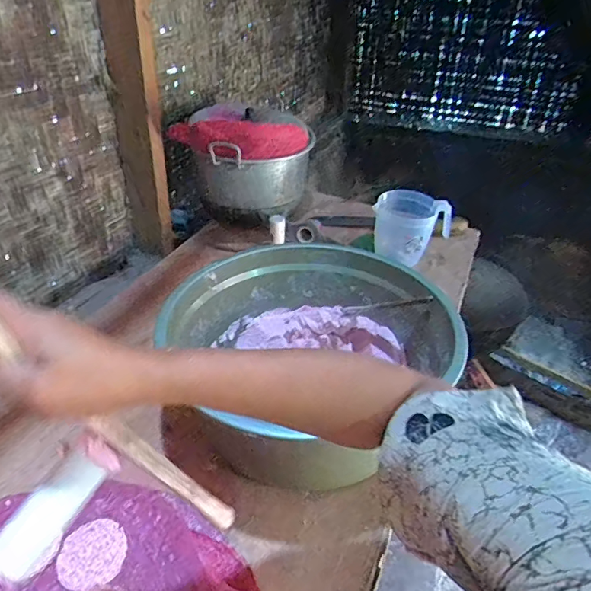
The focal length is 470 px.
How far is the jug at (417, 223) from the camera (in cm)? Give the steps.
Edge pixels: (374, 228), (451, 228)
True span: about 17.1 cm
Span in the image = 451 - 374 = 77 px
Distance from the camera = focal length * true span / span in the image = 470 * 17.1 / 77 = 104.4 cm
